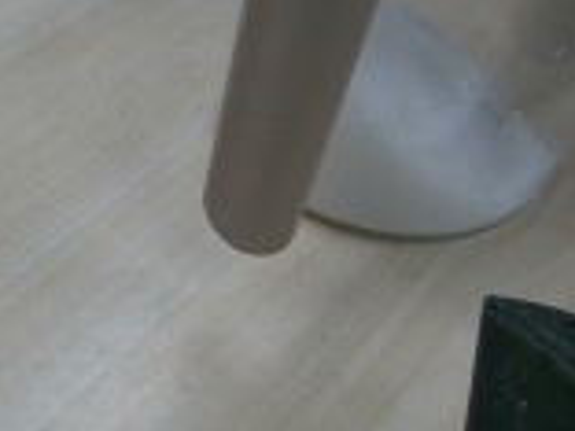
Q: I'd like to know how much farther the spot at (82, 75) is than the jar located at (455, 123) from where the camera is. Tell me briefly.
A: Estimated 39 mm.
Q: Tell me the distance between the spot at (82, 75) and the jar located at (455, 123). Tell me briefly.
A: That's roughly 93 mm.
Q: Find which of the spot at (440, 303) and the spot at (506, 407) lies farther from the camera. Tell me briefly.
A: The spot at (440, 303) is the more distant one.
